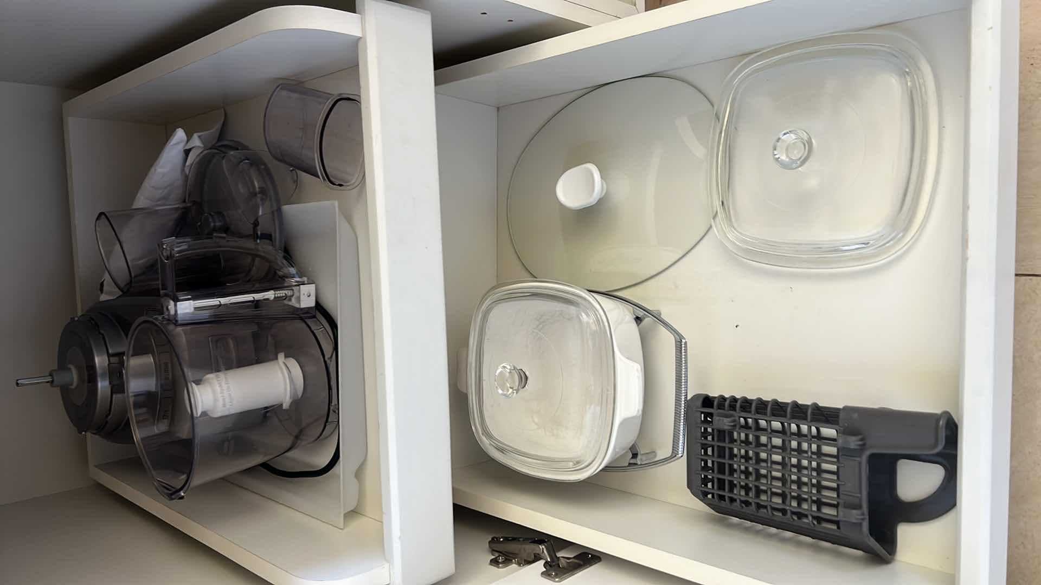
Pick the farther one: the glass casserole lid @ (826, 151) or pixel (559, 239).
pixel (559, 239)
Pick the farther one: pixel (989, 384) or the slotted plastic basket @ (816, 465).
slotted plastic basket @ (816, 465)
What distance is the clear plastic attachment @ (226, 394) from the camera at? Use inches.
39.4
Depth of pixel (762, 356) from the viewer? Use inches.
39.0
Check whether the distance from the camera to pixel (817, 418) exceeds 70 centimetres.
Yes.
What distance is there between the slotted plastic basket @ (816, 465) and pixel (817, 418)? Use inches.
1.7
